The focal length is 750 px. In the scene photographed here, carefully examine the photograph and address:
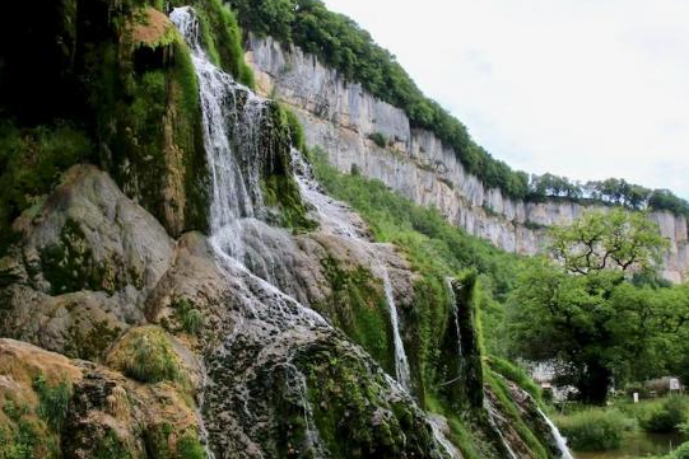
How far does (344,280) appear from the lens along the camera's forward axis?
646 inches

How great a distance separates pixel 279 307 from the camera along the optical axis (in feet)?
45.3

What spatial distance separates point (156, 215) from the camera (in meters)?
14.6

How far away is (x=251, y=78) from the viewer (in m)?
24.0

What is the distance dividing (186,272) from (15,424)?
5556 millimetres

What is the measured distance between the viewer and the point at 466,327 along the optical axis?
2154 cm

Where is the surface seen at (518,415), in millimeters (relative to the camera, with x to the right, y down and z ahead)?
(5633, 6027, 24373)

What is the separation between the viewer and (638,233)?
4292cm

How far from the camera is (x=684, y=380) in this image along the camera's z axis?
1676 inches

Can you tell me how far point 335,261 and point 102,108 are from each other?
5.91m

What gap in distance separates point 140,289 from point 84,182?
2559 millimetres

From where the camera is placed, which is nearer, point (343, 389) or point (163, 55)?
point (343, 389)

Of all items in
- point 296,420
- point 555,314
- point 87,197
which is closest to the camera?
point 296,420

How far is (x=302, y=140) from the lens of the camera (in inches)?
980

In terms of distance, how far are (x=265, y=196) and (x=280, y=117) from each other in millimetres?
2435

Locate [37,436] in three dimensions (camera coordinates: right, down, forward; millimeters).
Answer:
(-3539, 2393, 8395)

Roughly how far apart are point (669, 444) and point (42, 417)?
26722mm

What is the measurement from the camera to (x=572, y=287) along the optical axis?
40.5 m

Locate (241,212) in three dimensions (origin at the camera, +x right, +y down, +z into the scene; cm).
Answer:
(-228, -36, 1630)

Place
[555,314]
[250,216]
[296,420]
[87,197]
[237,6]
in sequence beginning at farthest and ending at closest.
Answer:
[237,6] > [555,314] > [250,216] > [87,197] > [296,420]

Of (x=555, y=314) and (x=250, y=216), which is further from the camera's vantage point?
(x=555, y=314)

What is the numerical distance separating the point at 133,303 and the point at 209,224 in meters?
2.86
